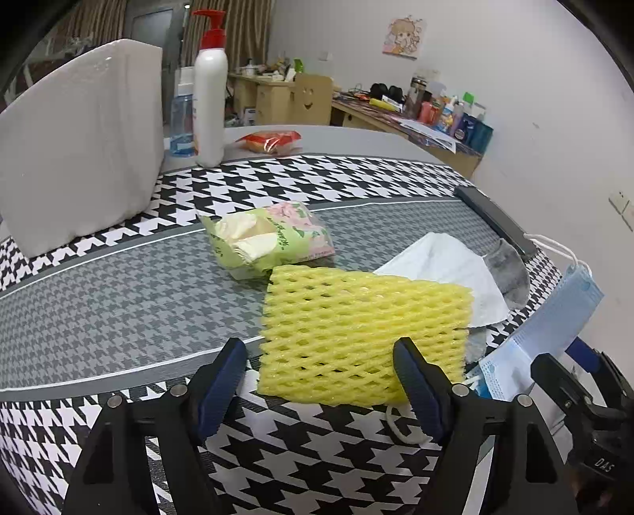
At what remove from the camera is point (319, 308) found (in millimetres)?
109

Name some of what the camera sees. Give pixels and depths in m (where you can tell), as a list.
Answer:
- white tissue (444, 269): 0.155 m
- yellow foam net (365, 333)
- green tissue pack (270, 238): 0.136 m
- white foam block (83, 147)
- grey cloth (507, 269): 0.162 m
- red snack packet (274, 141): 0.279 m

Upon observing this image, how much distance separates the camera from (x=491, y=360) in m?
0.118

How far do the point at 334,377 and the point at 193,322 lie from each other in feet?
0.281

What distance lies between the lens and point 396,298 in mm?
113

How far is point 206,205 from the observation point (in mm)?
201

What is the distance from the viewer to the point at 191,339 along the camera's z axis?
0.395 ft

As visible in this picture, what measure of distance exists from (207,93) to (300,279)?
0.230 m

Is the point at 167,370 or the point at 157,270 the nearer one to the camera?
the point at 167,370

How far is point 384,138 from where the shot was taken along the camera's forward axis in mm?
462

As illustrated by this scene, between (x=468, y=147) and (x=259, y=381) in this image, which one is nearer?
(x=259, y=381)

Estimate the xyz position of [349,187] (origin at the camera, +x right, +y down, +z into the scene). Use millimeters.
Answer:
(35, -101, 264)

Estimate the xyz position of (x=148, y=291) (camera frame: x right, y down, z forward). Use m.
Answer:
(-0.113, 0.011, 0.133)

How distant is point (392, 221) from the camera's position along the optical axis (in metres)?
0.232

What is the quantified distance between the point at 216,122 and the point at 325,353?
0.256 m

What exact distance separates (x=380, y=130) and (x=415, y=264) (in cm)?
71.0

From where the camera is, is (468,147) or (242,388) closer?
(242,388)

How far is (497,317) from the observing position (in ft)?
0.413
